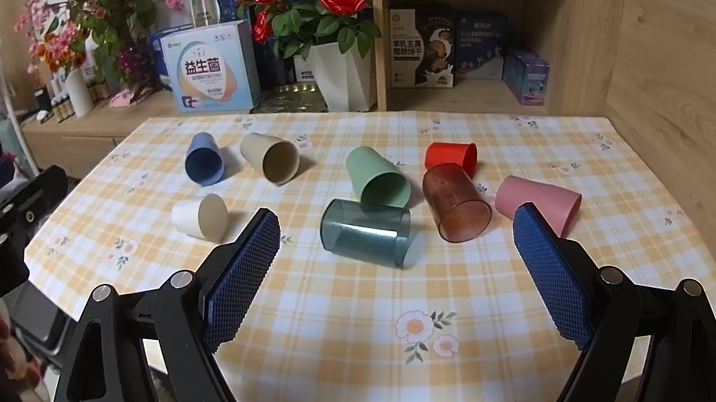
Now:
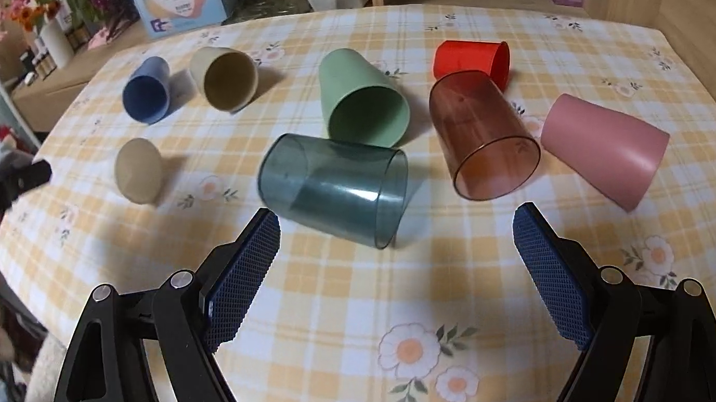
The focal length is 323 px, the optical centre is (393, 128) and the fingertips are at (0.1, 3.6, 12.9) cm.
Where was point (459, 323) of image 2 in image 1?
[444, 309]
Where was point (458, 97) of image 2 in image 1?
[441, 180]
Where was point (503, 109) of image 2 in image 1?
[470, 188]
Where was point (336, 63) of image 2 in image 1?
[360, 156]
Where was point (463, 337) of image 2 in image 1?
[447, 317]
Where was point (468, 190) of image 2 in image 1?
[448, 236]
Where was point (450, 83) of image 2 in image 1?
[436, 171]
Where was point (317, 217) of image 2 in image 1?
[353, 251]
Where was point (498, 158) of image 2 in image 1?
[467, 218]
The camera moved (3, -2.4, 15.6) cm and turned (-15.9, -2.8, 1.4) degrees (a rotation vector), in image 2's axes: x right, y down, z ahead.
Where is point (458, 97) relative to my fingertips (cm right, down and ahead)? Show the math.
Match in image 1: (441, 180)
Lens distortion: small
With the camera's turn undone = (441, 180) rotated by (15.9, 2.8, -1.4) degrees = (457, 88)
Shift in y = 88 - 97 = -9 px, too small to triangulate
Depth ≈ 24.2 cm
Right of the camera = (x - centre x) · depth / focal length = (458 - 393) · 24.2 / 323 = 4.9 cm
Down from the camera = (y - centre y) · depth / focal length = (97 - 128) · 24.2 / 323 = -2.3 cm
From the fingertips = (right, down, depth) - fingertips = (4.9, -2.3, 24.2) - (0.1, 3.6, 12.9) = (4.8, -5.9, 11.3) cm
Between the fingers? no
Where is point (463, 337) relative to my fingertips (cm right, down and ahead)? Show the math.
Match in image 1: (447, 317)
Lens distortion: large, but it has little effect on this depth
With the camera's turn undone = (447, 317) rotated by (15.9, 2.8, -1.4) degrees = (460, 211)
Shift in y = 211 - 337 = -126 px
Pixels from centre = 211 - 128 = 83 px
Depth = (focal length · move down - pixels from centre · move ahead) / shift = (323 · (-2.4) - 83 · 15.6) / (-126) = (-775.2 - 1294.8) / (-126) = -2070 / (-126) = 16.4 cm
Right of the camera ≈ 4.2 cm
Down from the camera ≈ 12.9 cm
From the fingertips = (right, down, depth) - fingertips = (4.2, 12.9, 16.4) - (0.1, 3.6, 12.9) = (4.1, 9.3, 3.5) cm
Between the fingers? no
